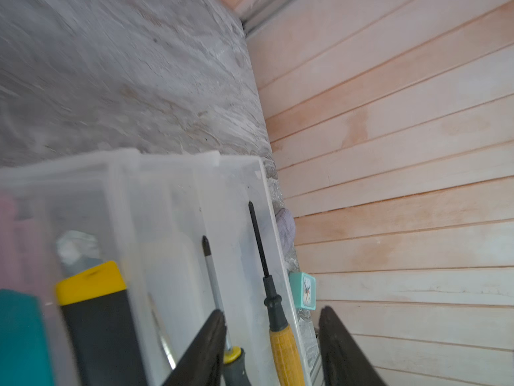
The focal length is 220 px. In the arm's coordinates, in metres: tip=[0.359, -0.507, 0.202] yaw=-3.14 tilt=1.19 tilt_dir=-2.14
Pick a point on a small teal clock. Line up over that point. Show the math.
Small teal clock: pixel (301, 281)
Where the gripper would land: (98, 314)
Error right in the image ≈ 0.326 m
Error up in the image ≈ 0.042 m
Image right, in the arm's axes = (cos(yaw), sin(yaw)) = (cos(-3.14), sin(-3.14)) = (-1.000, -0.002)
Image up, in the arm's axes = (-sin(yaw), cos(yaw)) = (0.002, -1.000)
Move = error right * image right + error up * image up = 0.326 * (-1.000, -0.002) + 0.042 * (0.002, -1.000) = (-0.326, -0.043) m
Goal = tip + move = (0.359, -0.507) + (-0.326, -0.043) = (0.033, -0.550) m
Length of the move = sqrt((-0.326)^2 + (-0.043)^2) = 0.329 m
Lined up before moving (within 0.02 m)? 0.329 >= 0.02, so no
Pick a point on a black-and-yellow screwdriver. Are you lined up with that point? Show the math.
Black-and-yellow screwdriver: pixel (288, 365)
Where the gripper would land: (98, 314)
Error right in the image ≈ 0.110 m
Error up in the image ≈ -0.038 m
Image right, in the arm's axes = (cos(yaw), sin(yaw)) = (cos(-3.14), sin(-3.14)) = (-1.000, -0.002)
Image up, in the arm's axes = (-sin(yaw), cos(yaw)) = (0.002, -1.000)
Move = error right * image right + error up * image up = 0.110 * (-1.000, -0.002) + (-0.038) * (0.002, -1.000) = (-0.110, 0.038) m
Goal = tip + move = (0.359, -0.507) + (-0.110, 0.038) = (0.249, -0.469) m
Length of the move = sqrt((-0.110)^2 + 0.038^2) = 0.116 m
Lined up (within 0.02 m)? 0.116 >= 0.02, so no
